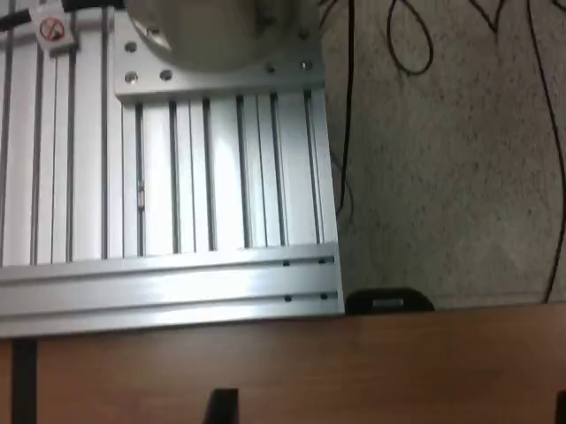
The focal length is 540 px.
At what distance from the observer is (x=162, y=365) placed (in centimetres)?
48.7

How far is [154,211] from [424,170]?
3.094 feet

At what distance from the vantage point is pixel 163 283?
0.444 meters

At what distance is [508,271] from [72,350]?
101.6 centimetres

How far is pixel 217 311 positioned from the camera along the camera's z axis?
1.451 ft

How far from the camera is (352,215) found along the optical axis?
1267 millimetres

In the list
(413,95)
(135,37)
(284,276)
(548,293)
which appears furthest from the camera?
(413,95)

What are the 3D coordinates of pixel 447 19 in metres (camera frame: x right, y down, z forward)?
(0.421, -0.493, 1.386)

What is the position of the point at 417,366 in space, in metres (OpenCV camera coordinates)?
(0.119, 0.134, 0.478)

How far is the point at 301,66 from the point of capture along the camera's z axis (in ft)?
1.528

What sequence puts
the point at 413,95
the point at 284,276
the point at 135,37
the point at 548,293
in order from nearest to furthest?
the point at 284,276, the point at 135,37, the point at 548,293, the point at 413,95

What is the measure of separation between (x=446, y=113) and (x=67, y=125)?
40.75 inches

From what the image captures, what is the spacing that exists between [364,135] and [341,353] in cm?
89.8

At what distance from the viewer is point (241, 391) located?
0.480 m

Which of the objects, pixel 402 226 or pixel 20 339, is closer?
pixel 20 339

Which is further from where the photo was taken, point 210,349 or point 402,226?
point 402,226

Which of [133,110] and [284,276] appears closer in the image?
[284,276]

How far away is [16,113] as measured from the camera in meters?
0.487

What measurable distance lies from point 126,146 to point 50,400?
236 mm

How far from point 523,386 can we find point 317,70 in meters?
0.325

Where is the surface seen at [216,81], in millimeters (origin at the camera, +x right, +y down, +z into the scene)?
(-56, -113, 462)

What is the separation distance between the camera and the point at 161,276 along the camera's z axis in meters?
0.446

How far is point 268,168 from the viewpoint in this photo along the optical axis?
18.34 inches
